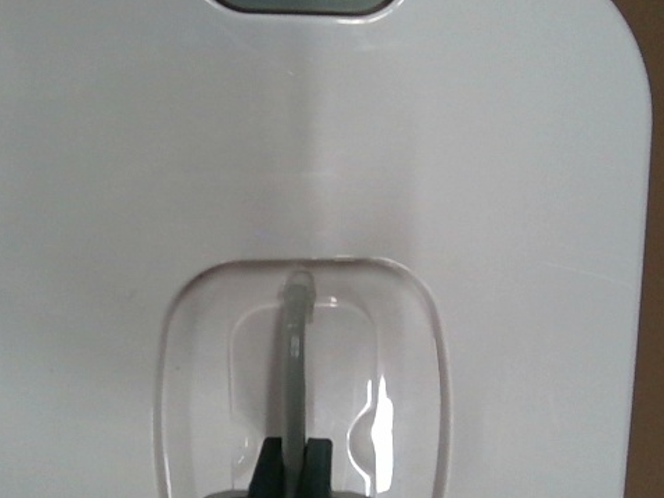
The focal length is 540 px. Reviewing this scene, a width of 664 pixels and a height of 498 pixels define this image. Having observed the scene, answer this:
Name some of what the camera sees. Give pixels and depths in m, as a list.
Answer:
- thin grey handle (294,365): 0.172 m

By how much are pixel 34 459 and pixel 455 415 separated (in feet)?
0.510

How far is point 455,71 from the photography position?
18.8cm

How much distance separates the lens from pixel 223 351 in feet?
0.640

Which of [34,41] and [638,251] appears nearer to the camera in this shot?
[34,41]

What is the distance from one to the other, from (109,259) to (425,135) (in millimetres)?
119

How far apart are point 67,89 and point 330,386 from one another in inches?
5.34

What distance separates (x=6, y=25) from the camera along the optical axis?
17.6cm

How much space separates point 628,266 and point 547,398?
5.8cm

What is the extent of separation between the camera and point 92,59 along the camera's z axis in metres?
0.180

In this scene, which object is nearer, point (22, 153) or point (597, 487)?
point (22, 153)

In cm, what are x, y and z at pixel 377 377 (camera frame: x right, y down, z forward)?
(1.7, 4.9, 20.1)

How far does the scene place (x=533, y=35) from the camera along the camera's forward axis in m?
0.190

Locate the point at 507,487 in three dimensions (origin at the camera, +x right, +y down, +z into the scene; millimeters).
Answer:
(67, 91, 200)

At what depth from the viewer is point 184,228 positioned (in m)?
0.190

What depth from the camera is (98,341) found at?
0.628 ft

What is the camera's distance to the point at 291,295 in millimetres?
189
